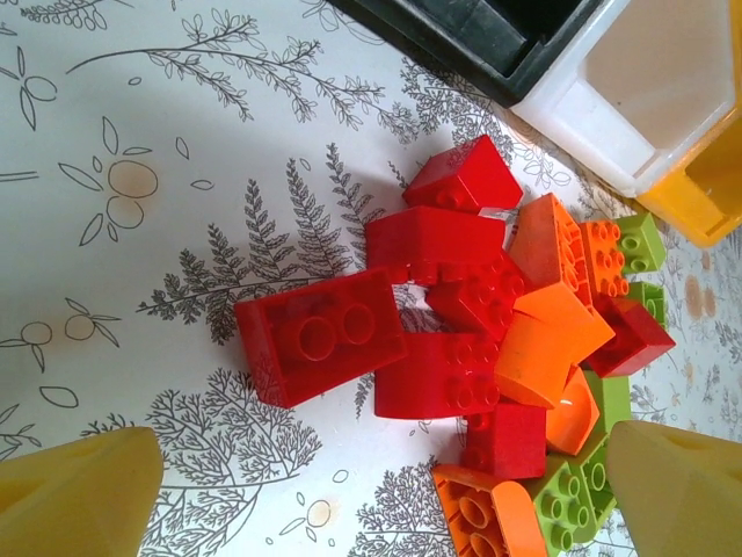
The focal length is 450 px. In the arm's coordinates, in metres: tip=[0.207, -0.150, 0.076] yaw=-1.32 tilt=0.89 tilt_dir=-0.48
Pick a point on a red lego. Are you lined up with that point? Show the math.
Red lego: pixel (313, 337)
Where the gripper would land, going straight down: (255, 414)
Gap right in the image ≈ 0.008 m
Gap up in the image ≈ 0.024 m
Image right, in the arm's axes = (cos(yaw), sin(yaw)) = (cos(-1.32), sin(-1.32)) = (0.248, -0.969)
Image up, in the arm's axes = (-sin(yaw), cos(yaw)) = (0.969, 0.248)
Move = gap right · image right + gap up · image up = 0.008 · (0.248, -0.969) + 0.024 · (0.969, 0.248) = (0.025, -0.002) m
Target = tip + move = (0.207, -0.150) + (0.025, -0.002) = (0.232, -0.152) m
Distance to move = √(0.025² + (-0.002)²) = 0.025 m
Lined up (within 0.02 m)? 0.025 ≥ 0.02, so no
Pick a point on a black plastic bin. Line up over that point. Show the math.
Black plastic bin: pixel (501, 43)
Where the gripper would land, going straight down: (255, 414)
Gap right in the image ≈ 0.080 m
Gap up in the image ≈ 0.140 m
Image right, in the arm's axes = (cos(yaw), sin(yaw)) = (cos(-1.32), sin(-1.32)) = (0.248, -0.969)
Image up, in the arm's axes = (-sin(yaw), cos(yaw)) = (0.969, 0.248)
Move = gap right · image right + gap up · image up = 0.080 · (0.248, -0.969) + 0.140 · (0.969, 0.248) = (0.155, -0.043) m
Target = tip + move = (0.207, -0.150) + (0.155, -0.043) = (0.362, -0.193) m
Distance to move = √(0.155² + (-0.043)²) = 0.161 m
Lined up already (within 0.02 m)? 0.161 ≥ 0.02, so no
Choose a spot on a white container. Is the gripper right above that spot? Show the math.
White container: pixel (640, 84)
Where the gripper would land, going straight down: (255, 414)
Gap right in the image ≈ 0.220 m
Gap up in the image ≈ 0.176 m
Image right, in the arm's axes = (cos(yaw), sin(yaw)) = (cos(-1.32), sin(-1.32)) = (0.248, -0.969)
Image up, in the arm's axes = (-sin(yaw), cos(yaw)) = (0.969, 0.248)
Move = gap right · image right + gap up · image up = 0.220 · (0.248, -0.969) + 0.176 · (0.969, 0.248) = (0.225, -0.170) m
Target = tip + move = (0.207, -0.150) + (0.225, -0.170) = (0.432, -0.320) m
Distance to move = √(0.225² + (-0.170)²) = 0.282 m
Lined up (within 0.02 m)? 0.282 ≥ 0.02, so no
